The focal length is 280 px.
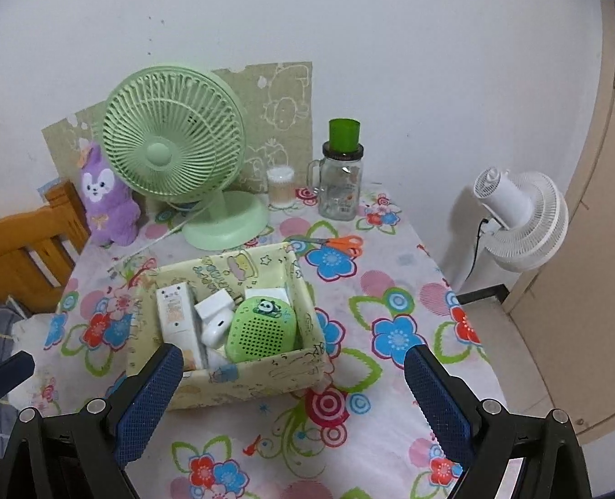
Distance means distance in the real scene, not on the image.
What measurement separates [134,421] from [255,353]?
233 mm

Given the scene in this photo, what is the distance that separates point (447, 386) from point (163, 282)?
0.340 metres

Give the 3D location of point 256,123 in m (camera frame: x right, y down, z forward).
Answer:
(-0.100, -0.258, 0.522)

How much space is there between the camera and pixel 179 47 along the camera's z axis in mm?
376

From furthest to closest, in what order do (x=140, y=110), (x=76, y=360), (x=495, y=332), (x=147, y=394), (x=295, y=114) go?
(x=495, y=332)
(x=295, y=114)
(x=76, y=360)
(x=140, y=110)
(x=147, y=394)

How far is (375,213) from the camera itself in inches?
22.04

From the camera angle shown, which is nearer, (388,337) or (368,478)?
(368,478)

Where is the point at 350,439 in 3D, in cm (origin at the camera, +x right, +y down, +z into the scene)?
(5.0, 21.0, 25.7)

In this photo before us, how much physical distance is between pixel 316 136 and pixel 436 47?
358 millimetres

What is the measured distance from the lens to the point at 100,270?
0.449 m

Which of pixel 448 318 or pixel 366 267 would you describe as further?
pixel 366 267

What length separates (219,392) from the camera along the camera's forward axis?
24.7cm

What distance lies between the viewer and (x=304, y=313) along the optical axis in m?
0.283

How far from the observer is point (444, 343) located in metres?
0.344

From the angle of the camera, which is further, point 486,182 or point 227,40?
point 486,182

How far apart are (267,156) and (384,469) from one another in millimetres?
587

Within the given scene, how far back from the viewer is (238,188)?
615 millimetres

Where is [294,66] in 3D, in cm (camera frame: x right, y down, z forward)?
(-2.1, -35.3, 45.5)

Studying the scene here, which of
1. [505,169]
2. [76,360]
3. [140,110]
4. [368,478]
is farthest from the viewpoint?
[505,169]

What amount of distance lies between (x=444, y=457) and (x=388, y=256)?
1.079 feet

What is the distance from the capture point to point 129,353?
0.227 meters

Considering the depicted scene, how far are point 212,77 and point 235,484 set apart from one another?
18.18 inches

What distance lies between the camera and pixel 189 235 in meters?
0.500
